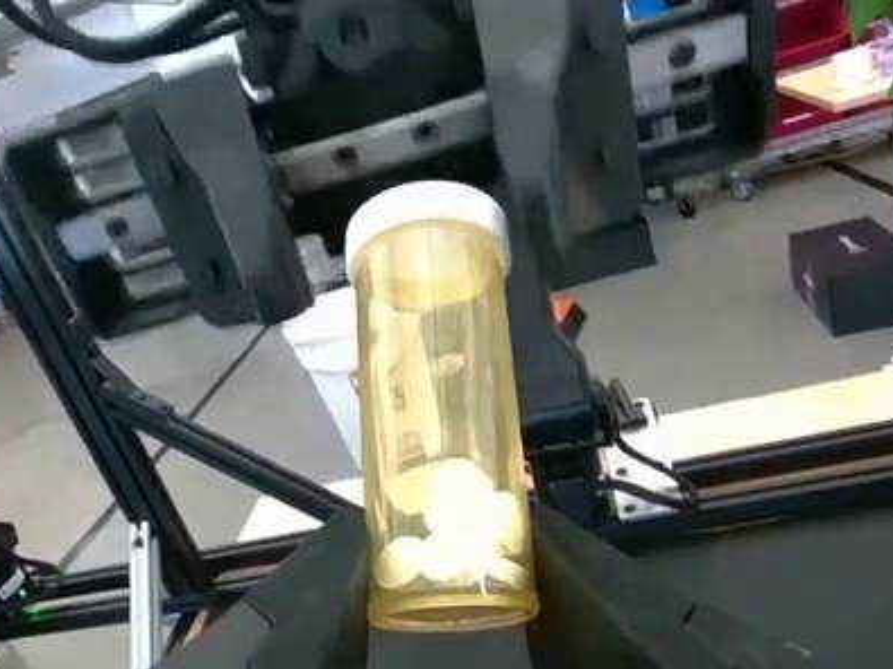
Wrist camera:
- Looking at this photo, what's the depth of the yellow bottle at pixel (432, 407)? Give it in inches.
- 4.0 in
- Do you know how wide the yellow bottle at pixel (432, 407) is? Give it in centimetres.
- 2.2 cm
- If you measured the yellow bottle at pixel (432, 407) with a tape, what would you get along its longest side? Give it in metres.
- 0.067 m
